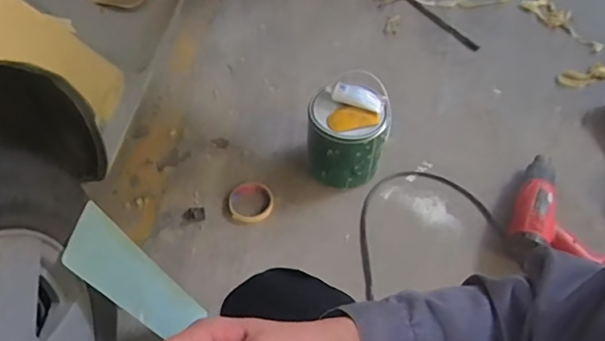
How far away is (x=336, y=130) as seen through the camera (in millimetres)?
991

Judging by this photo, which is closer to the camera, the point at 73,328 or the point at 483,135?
the point at 73,328

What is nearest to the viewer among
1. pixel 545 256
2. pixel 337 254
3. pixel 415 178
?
pixel 545 256

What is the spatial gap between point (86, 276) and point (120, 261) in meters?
0.06

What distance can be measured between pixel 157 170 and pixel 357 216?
1.486ft

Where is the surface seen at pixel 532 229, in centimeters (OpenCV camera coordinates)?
(44.3, 11.4, 98.9)

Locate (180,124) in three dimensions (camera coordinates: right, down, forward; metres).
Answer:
(-0.297, -0.112, 1.244)

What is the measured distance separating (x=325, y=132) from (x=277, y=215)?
0.20m

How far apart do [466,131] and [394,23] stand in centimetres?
37.0

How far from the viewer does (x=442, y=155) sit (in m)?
1.39

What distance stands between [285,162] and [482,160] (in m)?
0.57

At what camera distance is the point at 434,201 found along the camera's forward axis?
109.9 cm

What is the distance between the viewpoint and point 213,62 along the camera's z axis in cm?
127.3

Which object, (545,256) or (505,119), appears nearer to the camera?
(545,256)

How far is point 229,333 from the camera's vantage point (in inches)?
12.42

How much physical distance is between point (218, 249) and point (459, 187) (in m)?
0.54

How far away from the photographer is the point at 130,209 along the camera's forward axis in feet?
3.45

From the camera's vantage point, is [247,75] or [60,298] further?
[247,75]

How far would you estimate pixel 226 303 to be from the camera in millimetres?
697

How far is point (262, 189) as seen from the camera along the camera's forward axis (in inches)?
41.85

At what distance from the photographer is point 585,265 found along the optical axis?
0.44m

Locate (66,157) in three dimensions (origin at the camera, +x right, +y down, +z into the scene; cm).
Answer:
(-34.2, -1.9, 74.0)

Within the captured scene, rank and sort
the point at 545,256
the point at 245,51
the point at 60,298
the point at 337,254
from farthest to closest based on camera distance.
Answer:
1. the point at 245,51
2. the point at 337,254
3. the point at 60,298
4. the point at 545,256
